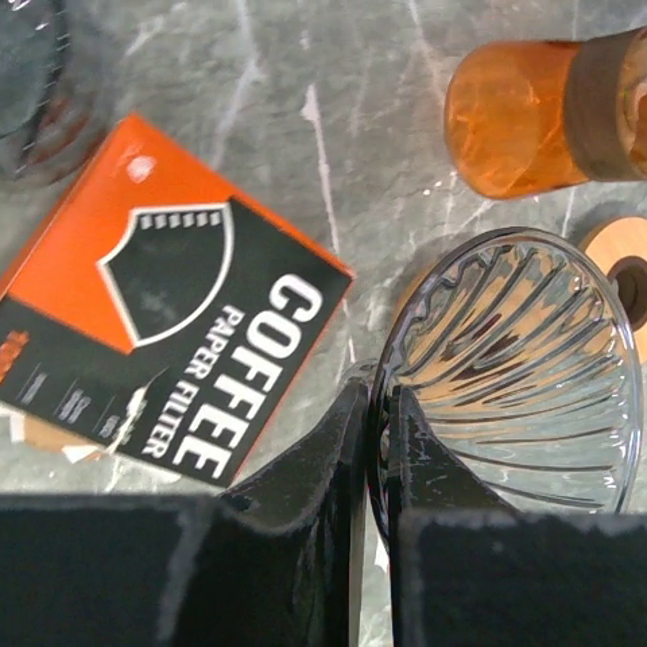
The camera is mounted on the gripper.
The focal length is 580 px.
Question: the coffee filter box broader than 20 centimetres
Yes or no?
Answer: No.

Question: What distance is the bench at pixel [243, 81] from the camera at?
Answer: Approx. 32.4 centimetres.

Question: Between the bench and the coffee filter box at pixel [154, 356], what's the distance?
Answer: Approx. 16.3 centimetres.

